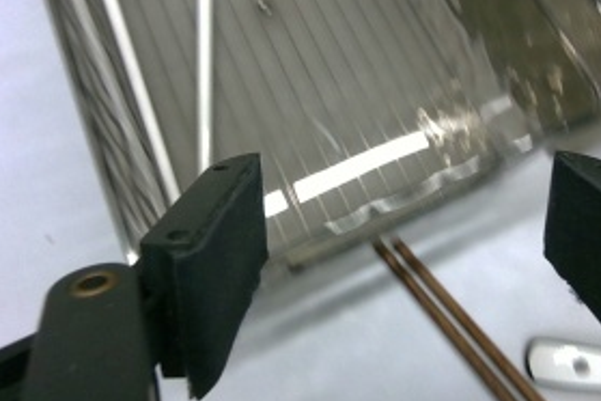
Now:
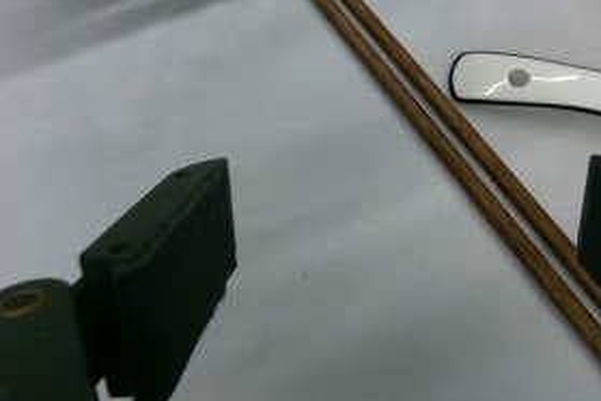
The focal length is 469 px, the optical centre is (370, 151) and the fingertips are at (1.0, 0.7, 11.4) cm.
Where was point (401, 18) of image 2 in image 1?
[485, 313]
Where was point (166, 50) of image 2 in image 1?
[313, 354]
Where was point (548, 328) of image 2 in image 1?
out of view
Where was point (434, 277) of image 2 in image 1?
out of view
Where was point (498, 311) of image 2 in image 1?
out of view
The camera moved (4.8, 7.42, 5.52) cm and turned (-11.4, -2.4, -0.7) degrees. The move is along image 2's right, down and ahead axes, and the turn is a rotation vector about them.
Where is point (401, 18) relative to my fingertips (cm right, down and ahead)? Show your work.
In image 1: (485, 313)
Lens distortion: small
Corrected for the turn = (485, 313) rotated by (11.4, 2.4, 0.7) degrees = (499, 217)
Shift in y = 217 − 18 = 199 px
Pixels from centre = 217 − 151 = 66 px
Depth = (focal length × move down − pixels from centre × move ahead) / shift = (469 × 7.42 − 66 × 5.52) / 199 = (3479.98 − 364.32) / 199 = 3115.66 / 199 = 15.7 cm
Right of the camera = (x − centre x) × depth / focal length = (401 − 370) × 15.7 / 469 = 1.0 cm
Down from the camera = (y − centre y) × depth / focal length = (18 − 151) × 15.7 / 469 = -4.5 cm
From the fingertips = (right, down, depth) − fingertips = (1.0, -4.5, 15.7) − (1.0, 0.7, 11.4) = (0.0, -5.2, 4.3) cm
Between the fingers? no
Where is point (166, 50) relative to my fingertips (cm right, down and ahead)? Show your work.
In image 1: (313, 354)
Lens distortion: small
Corrected for the turn = (313, 354) rotated by (11.4, 2.4, 0.7) degrees = (334, 250)
Shift in y = 250 − 50 = 200 px
Pixels from centre = 250 − 151 = 99 px
Depth = (focal length × move down − pixels from centre × move ahead) / shift = (469 × 7.42 − 99 × 5.52) / 200 = (3479.98 − 546.48) / 200 = 2933.5 / 200 = 14.7 cm
Right of the camera = (x − centre x) × depth / focal length = (166 − 370) × 14.7 / 469 = -6.4 cm
Down from the camera = (y − centre y) × depth / focal length = (50 − 151) × 14.7 / 469 = -3.2 cm
From the fingertips = (right, down, depth) − fingertips = (-6.4, -3.2, 14.7) − (1.0, 0.7, 11.4) = (-7.4, -3.9, 3.3) cm
Between the fingers? no
